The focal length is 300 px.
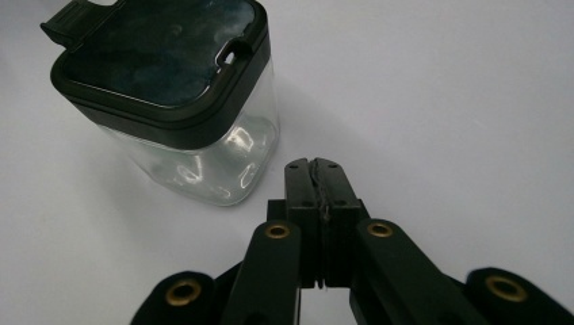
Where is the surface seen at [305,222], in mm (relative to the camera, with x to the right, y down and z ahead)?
(5, 16, 77)

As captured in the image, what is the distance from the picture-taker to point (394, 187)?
0.175m

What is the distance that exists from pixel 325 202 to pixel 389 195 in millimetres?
107

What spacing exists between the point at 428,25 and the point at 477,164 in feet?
0.442

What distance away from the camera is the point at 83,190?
186 mm

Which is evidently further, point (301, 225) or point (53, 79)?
point (53, 79)

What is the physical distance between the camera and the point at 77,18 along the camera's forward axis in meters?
0.129

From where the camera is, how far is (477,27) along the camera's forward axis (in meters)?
0.241

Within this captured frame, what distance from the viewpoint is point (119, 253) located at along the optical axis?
6.46 inches

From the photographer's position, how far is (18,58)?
25.2 centimetres

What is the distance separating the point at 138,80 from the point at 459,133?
0.617ft

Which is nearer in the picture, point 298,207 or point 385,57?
point 298,207

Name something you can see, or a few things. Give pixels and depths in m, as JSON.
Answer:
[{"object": "jar", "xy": [183, 102], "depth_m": 0.104}]

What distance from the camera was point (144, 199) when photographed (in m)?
0.180

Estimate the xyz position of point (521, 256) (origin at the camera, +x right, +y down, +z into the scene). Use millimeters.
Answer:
(123, 49, 152)

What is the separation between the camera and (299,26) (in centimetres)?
25.4

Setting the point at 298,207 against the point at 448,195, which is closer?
the point at 298,207

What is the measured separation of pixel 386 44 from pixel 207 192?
0.182m
